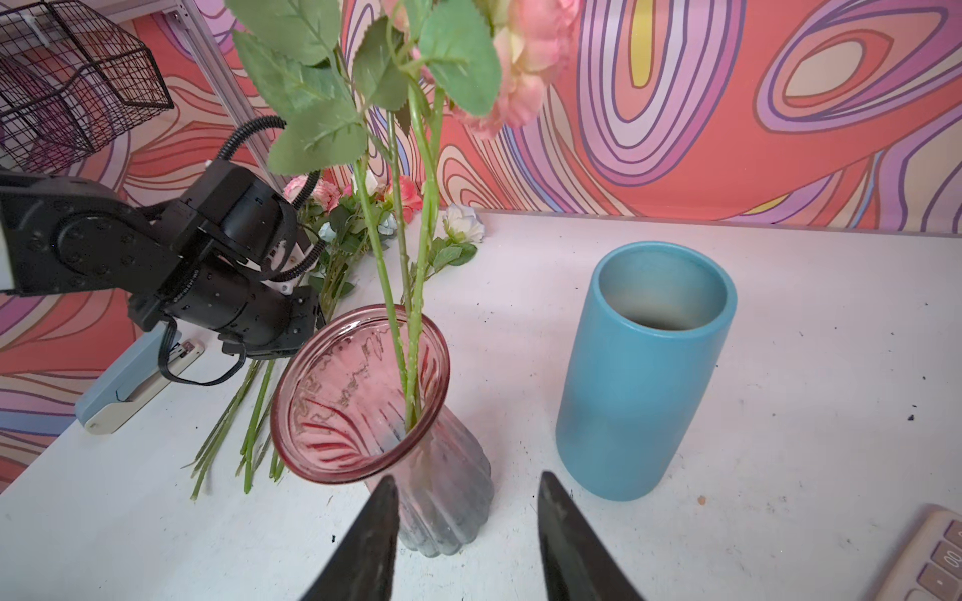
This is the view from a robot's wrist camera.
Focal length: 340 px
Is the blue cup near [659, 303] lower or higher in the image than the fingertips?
In the image, the blue cup near [659, 303] appears higher than the fingertips.

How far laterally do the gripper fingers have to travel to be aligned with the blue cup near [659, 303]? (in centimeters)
13 centimeters right, roughly.

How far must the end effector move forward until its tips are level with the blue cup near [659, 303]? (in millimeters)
Close to 141 millimeters.

